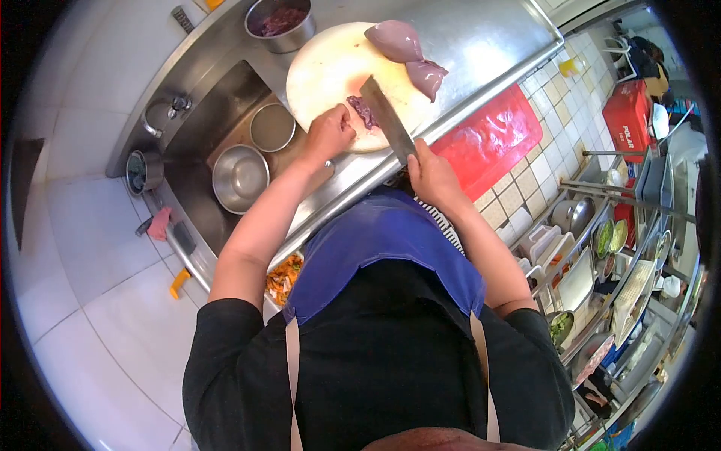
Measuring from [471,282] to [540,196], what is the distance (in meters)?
1.746

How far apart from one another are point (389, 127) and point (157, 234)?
822mm

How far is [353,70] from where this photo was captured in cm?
50.1

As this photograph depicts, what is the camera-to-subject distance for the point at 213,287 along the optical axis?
273 mm

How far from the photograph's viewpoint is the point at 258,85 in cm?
79.3

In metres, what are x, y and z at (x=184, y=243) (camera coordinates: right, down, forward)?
(-0.646, 0.112, 0.658)

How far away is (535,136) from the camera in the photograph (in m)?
0.852

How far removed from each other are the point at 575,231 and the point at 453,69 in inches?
54.97

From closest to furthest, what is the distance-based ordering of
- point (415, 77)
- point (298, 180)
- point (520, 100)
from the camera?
point (298, 180) → point (415, 77) → point (520, 100)

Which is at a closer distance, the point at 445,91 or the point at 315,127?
the point at 315,127

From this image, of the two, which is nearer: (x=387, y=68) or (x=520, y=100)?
(x=387, y=68)

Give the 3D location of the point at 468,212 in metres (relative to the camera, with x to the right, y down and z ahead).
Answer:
(0.184, -0.002, 0.370)

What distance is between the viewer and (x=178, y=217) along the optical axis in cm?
65.8

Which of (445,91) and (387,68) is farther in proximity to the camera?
(445,91)

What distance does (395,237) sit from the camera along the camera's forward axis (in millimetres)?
281

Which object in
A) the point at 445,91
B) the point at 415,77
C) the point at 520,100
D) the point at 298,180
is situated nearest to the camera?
the point at 298,180

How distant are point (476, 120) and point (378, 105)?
623 mm

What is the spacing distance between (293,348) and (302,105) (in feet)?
1.684

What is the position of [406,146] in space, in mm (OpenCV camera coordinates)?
(89, -132, 440)

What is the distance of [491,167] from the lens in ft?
2.788

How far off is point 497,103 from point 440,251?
2.920 feet

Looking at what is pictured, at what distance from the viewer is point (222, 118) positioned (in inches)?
32.91

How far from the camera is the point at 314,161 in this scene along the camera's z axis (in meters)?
0.437
